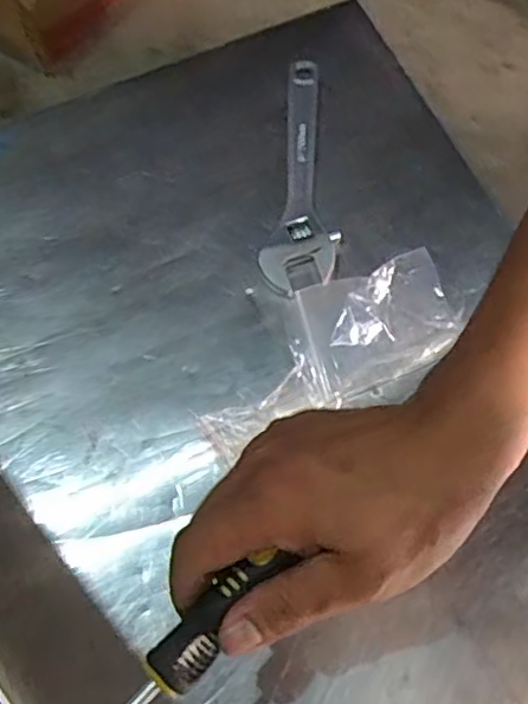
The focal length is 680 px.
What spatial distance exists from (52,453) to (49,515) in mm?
38

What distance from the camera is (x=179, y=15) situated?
152.4 cm

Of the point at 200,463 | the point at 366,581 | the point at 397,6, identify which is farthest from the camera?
the point at 397,6

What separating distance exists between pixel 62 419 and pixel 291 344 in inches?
6.01

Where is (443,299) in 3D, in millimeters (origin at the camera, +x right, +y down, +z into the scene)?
(120, -34, 451)

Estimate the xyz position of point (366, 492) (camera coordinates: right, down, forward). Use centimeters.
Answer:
(3.7, 5.1, 24.2)

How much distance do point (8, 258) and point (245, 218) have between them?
163 millimetres

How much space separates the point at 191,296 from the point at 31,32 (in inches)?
45.02

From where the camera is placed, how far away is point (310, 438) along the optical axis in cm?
26.2

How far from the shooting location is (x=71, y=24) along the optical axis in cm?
144.6

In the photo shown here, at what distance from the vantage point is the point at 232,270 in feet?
1.544

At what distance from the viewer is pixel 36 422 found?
433 millimetres

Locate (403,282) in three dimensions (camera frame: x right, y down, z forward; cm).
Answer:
(9.3, -4.6, 45.1)

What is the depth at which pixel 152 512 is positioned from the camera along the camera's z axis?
0.409 meters

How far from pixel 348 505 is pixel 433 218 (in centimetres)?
30.6

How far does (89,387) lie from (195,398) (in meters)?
0.069

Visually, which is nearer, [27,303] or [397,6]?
[27,303]

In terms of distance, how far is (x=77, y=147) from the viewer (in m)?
0.519

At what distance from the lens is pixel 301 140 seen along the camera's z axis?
0.502 metres

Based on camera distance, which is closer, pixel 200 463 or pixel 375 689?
pixel 375 689

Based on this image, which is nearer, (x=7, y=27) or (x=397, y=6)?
(x=7, y=27)

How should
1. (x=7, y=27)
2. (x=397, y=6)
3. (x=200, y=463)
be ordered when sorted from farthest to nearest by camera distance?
(x=397, y=6) > (x=7, y=27) > (x=200, y=463)

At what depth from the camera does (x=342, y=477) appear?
0.802 feet
